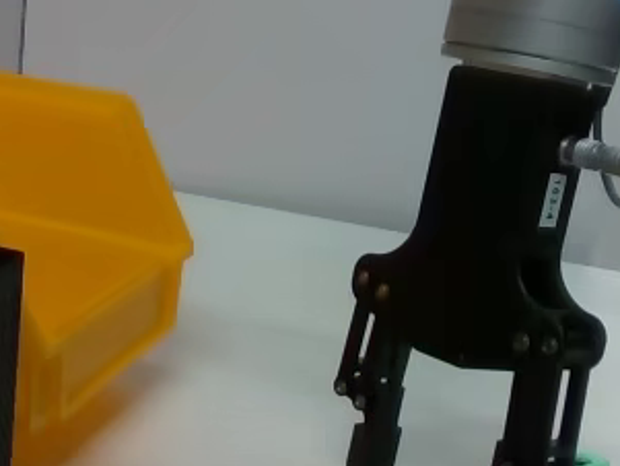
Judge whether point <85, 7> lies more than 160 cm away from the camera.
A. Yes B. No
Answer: B.
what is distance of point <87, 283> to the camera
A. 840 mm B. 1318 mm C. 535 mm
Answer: C.
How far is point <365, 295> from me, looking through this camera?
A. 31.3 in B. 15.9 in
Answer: B.
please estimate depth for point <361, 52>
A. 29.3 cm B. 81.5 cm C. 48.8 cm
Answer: B.
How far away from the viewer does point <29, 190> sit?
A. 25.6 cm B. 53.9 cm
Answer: B.
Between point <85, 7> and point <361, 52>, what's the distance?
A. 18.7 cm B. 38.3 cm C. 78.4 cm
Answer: A.
